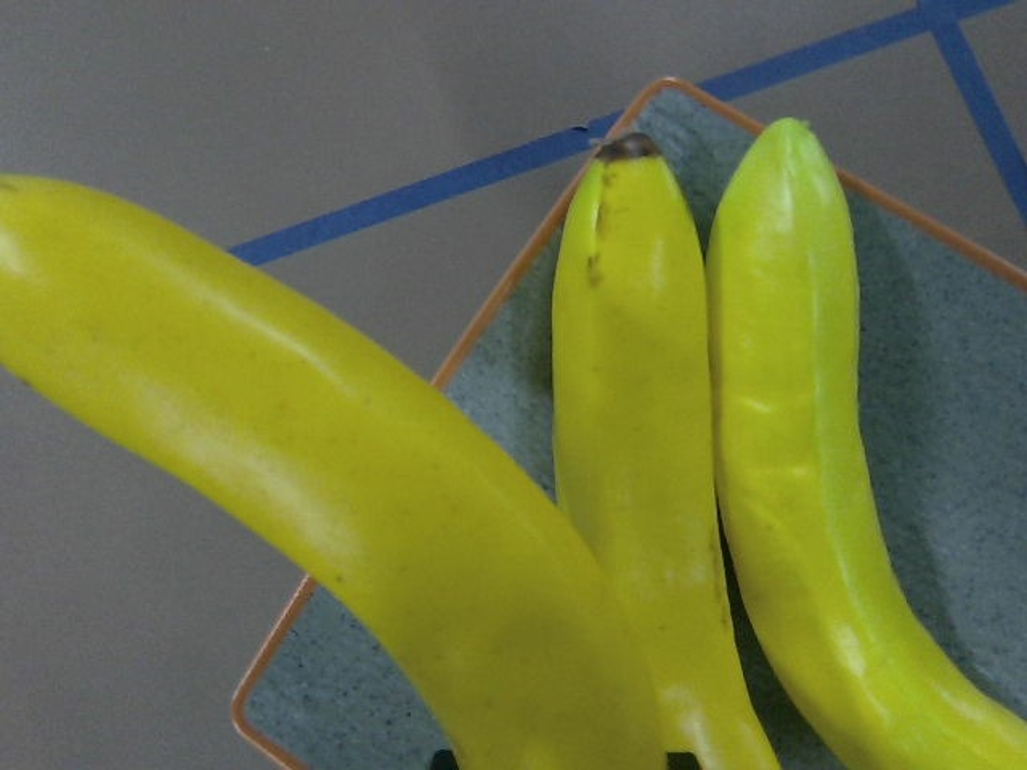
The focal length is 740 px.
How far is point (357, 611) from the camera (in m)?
0.110
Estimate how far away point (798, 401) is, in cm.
18.0
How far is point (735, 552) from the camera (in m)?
0.183
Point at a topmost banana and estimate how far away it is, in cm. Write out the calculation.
Position in the image: (633, 417)
Endpoints: (557, 472), (711, 449)
Span in pixels = sqrt((711 - 557)**2 + (472 - 449)**2) = 156 px
Actual span ~ 3.8 cm
Depth = focal length * actual span / span in pixels = 740 * 3.8 / 156 = 18.0 cm
